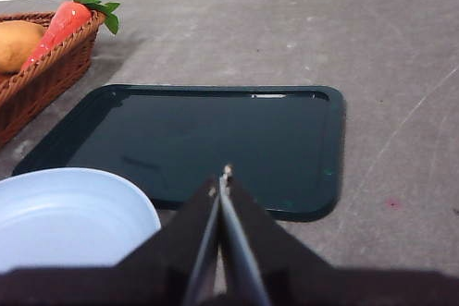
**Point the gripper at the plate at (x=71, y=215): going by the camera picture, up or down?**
down

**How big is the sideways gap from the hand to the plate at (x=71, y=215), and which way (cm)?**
left by 11.1 centimeters

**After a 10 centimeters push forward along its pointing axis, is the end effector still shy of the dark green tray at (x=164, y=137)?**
yes

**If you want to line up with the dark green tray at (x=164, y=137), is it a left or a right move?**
left

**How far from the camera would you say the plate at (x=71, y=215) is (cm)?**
31.1 centimeters

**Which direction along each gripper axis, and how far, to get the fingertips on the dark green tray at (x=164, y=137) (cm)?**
left by 5.0 centimeters; down by 8.8 centimeters; forward by 23.2 centimeters

